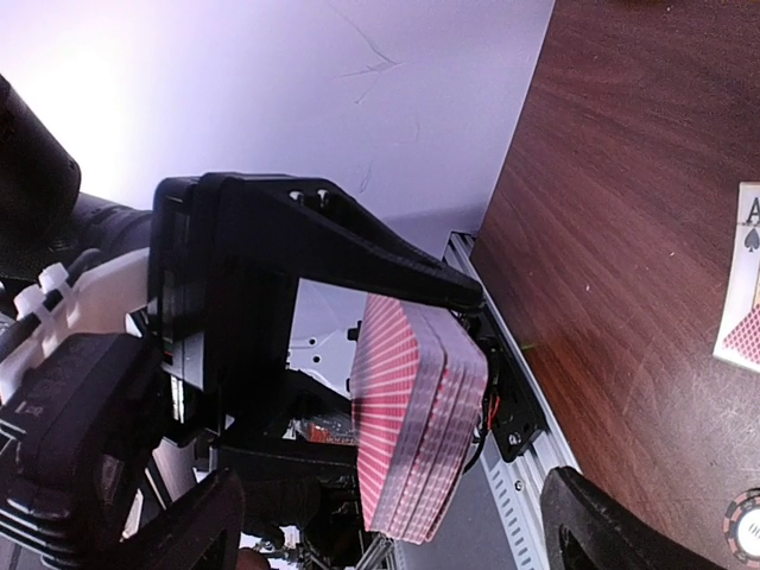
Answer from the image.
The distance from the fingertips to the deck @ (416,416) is 2.6 cm.
